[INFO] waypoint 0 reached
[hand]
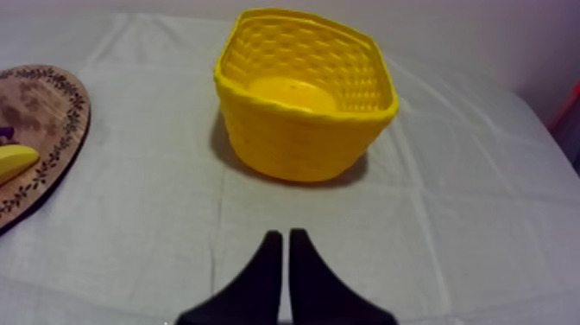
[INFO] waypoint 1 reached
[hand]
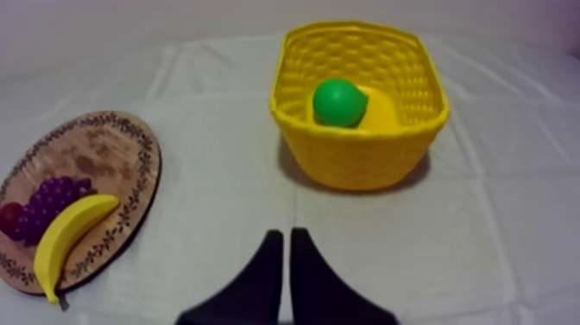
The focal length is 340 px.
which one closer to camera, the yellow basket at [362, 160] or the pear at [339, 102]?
the yellow basket
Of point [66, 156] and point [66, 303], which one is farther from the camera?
point [66, 156]
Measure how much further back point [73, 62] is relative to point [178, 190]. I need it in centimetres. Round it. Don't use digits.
twenty-four centimetres
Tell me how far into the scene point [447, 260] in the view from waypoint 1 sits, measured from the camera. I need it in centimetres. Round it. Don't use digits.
thirty-one centimetres
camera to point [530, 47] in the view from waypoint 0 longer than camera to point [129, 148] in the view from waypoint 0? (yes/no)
yes
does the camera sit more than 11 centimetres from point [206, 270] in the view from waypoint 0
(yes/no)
yes
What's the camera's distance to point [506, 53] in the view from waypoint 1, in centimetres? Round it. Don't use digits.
fifty-seven centimetres
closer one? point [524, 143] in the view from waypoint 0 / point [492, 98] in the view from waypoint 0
point [524, 143] in the view from waypoint 0
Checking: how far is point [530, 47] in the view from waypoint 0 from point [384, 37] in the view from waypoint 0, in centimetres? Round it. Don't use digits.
thirty-nine centimetres
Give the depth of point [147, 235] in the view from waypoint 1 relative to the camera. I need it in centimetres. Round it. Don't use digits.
thirty-four centimetres
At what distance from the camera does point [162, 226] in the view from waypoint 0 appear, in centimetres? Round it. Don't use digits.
twenty-eight centimetres
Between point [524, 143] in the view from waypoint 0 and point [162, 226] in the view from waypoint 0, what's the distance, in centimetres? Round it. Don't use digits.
sixty-four centimetres
